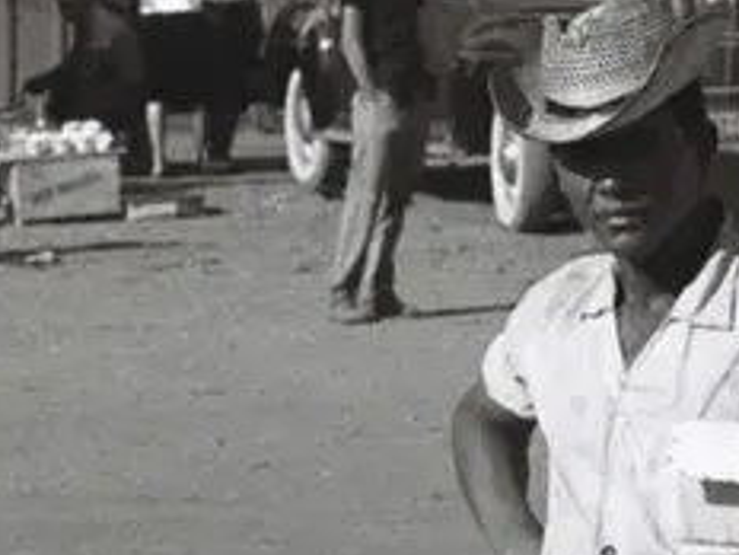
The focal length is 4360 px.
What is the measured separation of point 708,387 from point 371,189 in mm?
12002

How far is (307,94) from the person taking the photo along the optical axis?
23.8 meters

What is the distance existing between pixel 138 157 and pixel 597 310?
65.6 ft

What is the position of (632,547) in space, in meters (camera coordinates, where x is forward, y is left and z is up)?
(5.02, -0.30, -0.31)

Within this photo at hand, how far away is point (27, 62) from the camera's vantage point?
85.5ft

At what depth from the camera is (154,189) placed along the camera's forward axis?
23.9 meters

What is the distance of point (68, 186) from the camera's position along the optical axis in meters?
21.8

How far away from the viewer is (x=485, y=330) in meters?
17.3

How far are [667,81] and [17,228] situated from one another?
658 inches

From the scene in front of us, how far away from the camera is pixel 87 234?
2137 centimetres

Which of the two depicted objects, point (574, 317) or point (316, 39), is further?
point (316, 39)

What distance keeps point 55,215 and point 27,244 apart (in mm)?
938

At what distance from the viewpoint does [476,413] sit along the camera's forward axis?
5.37 meters

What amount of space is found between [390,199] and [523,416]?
1170 cm

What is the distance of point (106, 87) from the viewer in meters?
24.4

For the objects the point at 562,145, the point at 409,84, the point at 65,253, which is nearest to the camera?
the point at 562,145

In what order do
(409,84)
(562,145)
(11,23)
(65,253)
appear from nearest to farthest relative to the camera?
1. (562,145)
2. (409,84)
3. (65,253)
4. (11,23)

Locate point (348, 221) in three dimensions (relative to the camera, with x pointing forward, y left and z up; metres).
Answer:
(17.22, 0.08, 0.22)

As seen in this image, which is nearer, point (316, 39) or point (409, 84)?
point (409, 84)

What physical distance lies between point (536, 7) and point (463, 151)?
3.20 feet

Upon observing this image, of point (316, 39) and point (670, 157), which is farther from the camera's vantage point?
point (316, 39)

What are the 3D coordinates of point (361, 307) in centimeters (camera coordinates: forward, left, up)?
(1749, 3, -12)

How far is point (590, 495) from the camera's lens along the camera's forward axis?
16.7 ft
